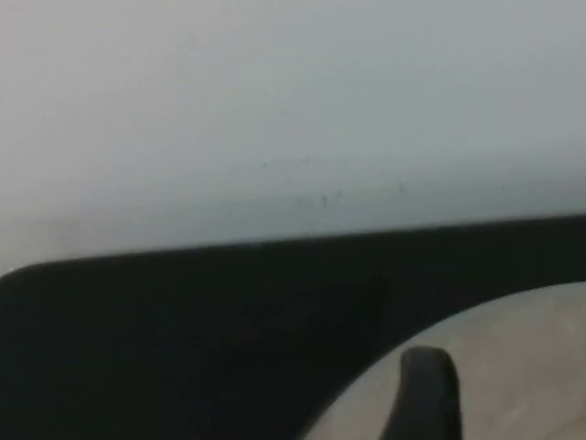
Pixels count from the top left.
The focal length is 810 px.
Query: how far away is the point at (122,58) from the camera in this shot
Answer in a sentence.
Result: The camera depth at the point at (122,58) is 29 cm.
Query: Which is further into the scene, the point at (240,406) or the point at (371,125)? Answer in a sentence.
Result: In this photo, of the point at (240,406) and the point at (371,125), the more distant one is the point at (371,125).
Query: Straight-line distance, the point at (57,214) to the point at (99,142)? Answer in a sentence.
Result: The point at (99,142) lies at a distance from the point at (57,214) of about 4 cm.
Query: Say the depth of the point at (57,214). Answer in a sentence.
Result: As far as I can tell, the point at (57,214) is 34 cm from the camera.
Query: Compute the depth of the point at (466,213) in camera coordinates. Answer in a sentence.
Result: In this image, the depth of the point at (466,213) is roughly 33 cm.
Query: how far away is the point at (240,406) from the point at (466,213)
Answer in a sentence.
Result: The Euclidean distance from the point at (466,213) to the point at (240,406) measures 13 cm.
